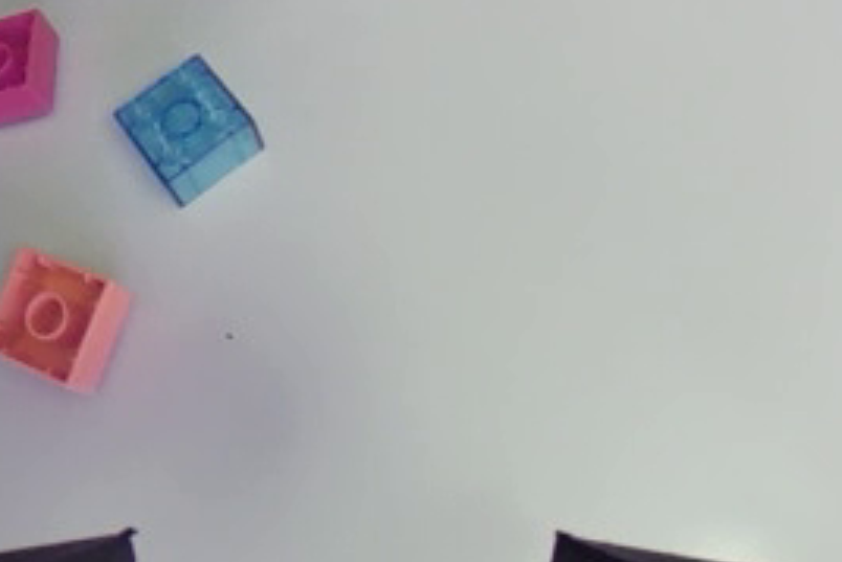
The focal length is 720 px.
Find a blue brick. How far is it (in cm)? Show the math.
Pixel: (186, 124)
Opposite edges: (149, 159), (233, 97)
Size in the image = sqrt((233 - 149)^2 + (159 - 97)^2) = 104 px
Actual size: about 2.9 cm
Depth = focal length * actual size / size in the image = 720 * 2.9 / 104 = 20.1 cm
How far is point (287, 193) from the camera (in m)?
0.205
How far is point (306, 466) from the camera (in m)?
0.195
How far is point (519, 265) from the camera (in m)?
0.200
